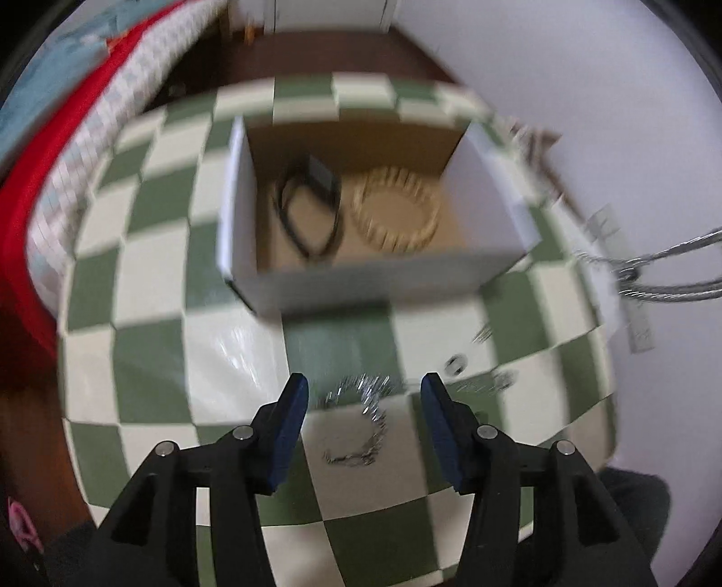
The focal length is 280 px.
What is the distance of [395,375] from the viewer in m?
0.186

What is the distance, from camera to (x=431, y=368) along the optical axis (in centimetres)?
19.1

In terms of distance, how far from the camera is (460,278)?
181mm

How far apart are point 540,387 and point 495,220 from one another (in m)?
0.149

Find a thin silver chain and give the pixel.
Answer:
[367,392]

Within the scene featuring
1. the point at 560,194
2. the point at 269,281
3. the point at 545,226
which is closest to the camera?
the point at 269,281

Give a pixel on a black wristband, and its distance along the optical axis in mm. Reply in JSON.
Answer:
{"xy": [312, 212], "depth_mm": 211}

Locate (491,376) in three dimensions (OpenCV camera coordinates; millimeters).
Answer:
(101, 55, 197)

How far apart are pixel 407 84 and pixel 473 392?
404 mm

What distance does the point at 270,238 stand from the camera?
0.198 m

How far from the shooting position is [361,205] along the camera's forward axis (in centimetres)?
21.4

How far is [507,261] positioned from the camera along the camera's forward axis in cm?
16.3

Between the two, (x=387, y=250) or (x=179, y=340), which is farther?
(x=387, y=250)

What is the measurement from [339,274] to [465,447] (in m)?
0.098

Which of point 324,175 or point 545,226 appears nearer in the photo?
point 324,175

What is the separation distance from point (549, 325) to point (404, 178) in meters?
0.194

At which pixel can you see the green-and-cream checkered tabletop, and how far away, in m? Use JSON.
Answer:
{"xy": [149, 289], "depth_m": 0.173}

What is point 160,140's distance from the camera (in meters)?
0.216

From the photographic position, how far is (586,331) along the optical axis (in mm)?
228

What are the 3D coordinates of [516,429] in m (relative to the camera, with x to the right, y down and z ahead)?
(0.126, 0.101, 0.187)
